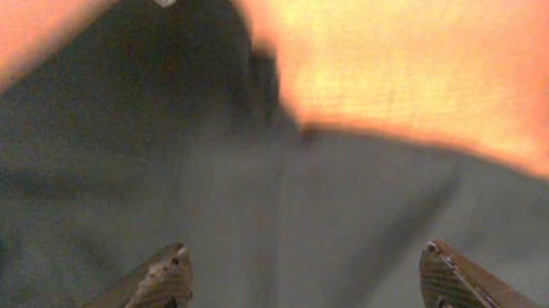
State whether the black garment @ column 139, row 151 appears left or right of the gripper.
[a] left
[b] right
a
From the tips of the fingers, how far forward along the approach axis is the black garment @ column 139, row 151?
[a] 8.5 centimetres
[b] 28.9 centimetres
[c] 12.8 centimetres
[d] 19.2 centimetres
c
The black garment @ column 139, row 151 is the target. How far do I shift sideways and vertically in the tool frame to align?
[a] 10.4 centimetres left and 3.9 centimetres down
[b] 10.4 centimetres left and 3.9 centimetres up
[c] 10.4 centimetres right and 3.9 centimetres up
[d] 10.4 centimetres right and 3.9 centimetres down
a
